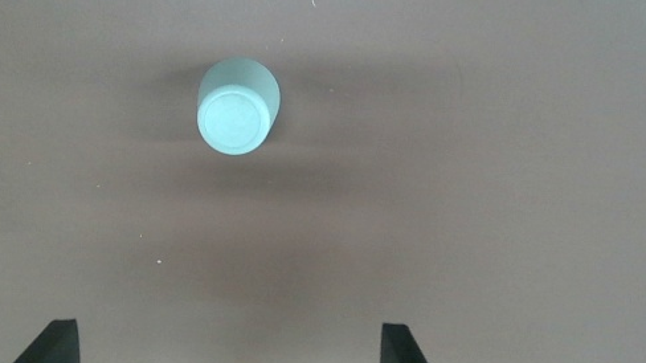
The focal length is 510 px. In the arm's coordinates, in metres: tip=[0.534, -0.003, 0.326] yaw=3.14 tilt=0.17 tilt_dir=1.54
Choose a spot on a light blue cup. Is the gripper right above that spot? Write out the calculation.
Light blue cup: at (237, 93)
Going straight down, the gripper lands at: (253, 136)
Gap right in the picture ≈ -0.011 m
Gap up in the picture ≈ 0.035 m
Picture right, in the arm's axes = (cos(yaw), sin(yaw)) = (cos(3.14), sin(3.14)) = (-1.000, 0.002)
Picture up, in the arm's axes = (-sin(yaw), cos(yaw)) = (-0.002, -1.000)
Move = gap right · picture right + gap up · picture up = -0.011 · (-1.000, 0.002) + 0.035 · (-0.002, -1.000) = (0.011, -0.035) m
Goal = tip + move = (0.534, -0.003) + (0.011, -0.035) = (0.545, -0.038) m
Distance to move = √(0.011² + (-0.035)²) = 0.037 m
Lined up (within 0.02 m)? 0.037 ≥ 0.02, so no
